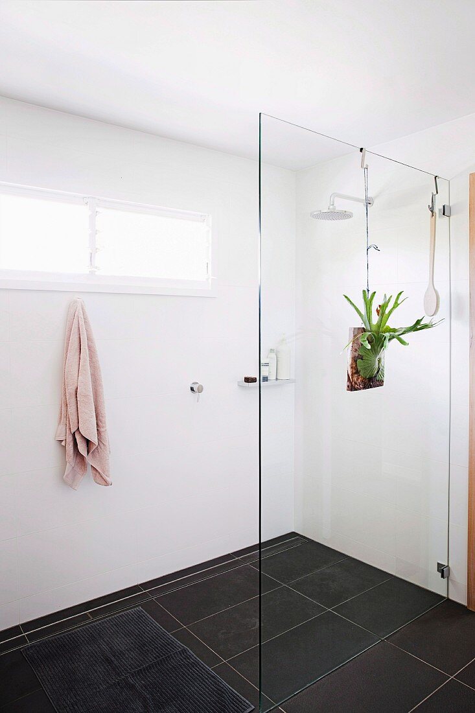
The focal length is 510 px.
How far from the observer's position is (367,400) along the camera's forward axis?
2.15 m

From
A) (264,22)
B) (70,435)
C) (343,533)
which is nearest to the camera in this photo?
(264,22)

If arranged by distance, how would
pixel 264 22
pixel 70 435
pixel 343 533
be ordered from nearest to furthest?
pixel 264 22, pixel 343 533, pixel 70 435

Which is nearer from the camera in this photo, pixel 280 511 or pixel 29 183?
pixel 280 511

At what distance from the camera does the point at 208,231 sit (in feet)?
10.0

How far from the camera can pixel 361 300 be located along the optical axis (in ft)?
6.82

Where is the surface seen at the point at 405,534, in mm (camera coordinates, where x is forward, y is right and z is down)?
(2389, 793, 841)

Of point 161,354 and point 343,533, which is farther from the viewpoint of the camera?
point 161,354

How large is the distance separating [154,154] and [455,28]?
159cm

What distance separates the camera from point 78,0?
1.63m

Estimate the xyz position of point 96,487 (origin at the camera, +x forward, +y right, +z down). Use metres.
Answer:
(2.66, -0.74, 0.69)

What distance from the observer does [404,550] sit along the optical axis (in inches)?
93.4

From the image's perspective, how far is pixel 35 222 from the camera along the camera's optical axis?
8.16 feet

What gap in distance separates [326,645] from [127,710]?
80 centimetres

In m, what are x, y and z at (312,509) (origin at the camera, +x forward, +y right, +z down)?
(2.00, 0.30, 0.61)

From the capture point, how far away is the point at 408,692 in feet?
6.51

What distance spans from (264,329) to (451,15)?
1231 millimetres

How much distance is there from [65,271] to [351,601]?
2036mm

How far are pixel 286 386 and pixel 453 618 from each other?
1.54 m

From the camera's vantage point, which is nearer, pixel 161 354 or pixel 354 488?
pixel 354 488

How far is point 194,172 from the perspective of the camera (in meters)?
2.95

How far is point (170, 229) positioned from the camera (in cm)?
294

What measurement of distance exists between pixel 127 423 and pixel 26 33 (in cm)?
180
